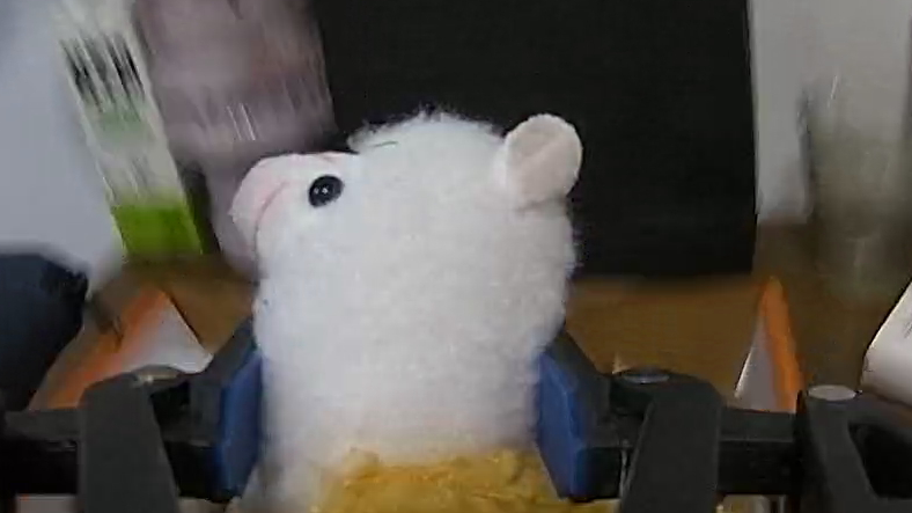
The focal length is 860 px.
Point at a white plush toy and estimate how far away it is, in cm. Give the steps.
Location: (414, 261)
Edges: (255, 328), (566, 296)
Apparent size = √((566 − 255)² + (328 − 296)²) = 313 px
Real size ≈ 4.6 cm
Distance = focal length × real size ÷ apparent size = 860 × 4.6 ÷ 313 = 12.6 cm
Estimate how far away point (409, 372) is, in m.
0.11
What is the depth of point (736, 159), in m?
0.44
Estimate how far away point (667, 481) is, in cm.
7.3
